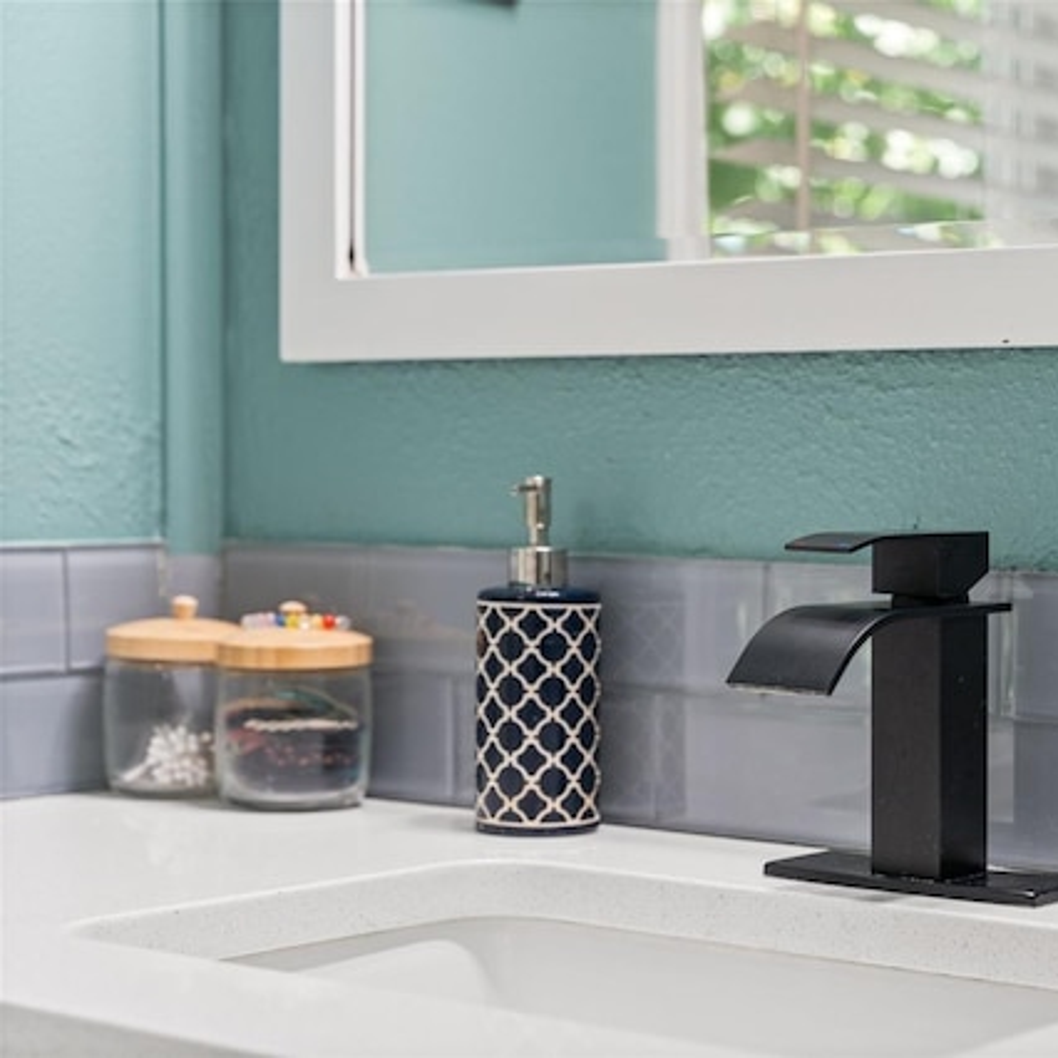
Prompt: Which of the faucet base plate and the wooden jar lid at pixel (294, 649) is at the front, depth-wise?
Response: The faucet base plate

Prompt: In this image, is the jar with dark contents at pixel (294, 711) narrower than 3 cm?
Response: No

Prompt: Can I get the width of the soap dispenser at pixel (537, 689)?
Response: ~6 cm

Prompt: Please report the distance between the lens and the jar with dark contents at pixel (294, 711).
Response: ~176 cm

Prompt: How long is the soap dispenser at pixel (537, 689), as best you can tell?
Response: ~18 cm

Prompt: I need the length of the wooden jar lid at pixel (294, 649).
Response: ~8 cm

